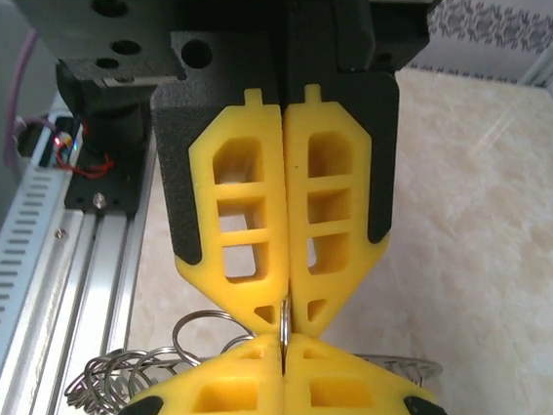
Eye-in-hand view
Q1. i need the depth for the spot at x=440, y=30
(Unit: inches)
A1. 27.7 in, roughly.

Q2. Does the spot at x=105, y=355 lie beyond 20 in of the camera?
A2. No

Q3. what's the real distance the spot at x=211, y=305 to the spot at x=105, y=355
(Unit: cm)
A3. It comes to 9.8 cm.

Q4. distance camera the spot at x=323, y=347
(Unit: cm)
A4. It's 8.2 cm away.

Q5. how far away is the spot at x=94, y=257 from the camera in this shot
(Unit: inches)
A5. 14.6 in.

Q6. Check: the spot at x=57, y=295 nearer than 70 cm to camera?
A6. Yes

